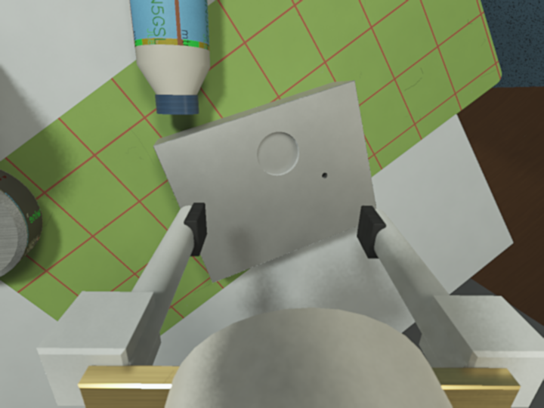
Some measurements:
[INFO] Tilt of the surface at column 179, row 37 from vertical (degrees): 78
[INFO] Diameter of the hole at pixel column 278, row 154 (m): 0.034
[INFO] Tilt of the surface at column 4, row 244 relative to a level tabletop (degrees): 0
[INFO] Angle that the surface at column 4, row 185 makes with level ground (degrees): 90
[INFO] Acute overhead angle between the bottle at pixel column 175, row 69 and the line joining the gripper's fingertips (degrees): 89
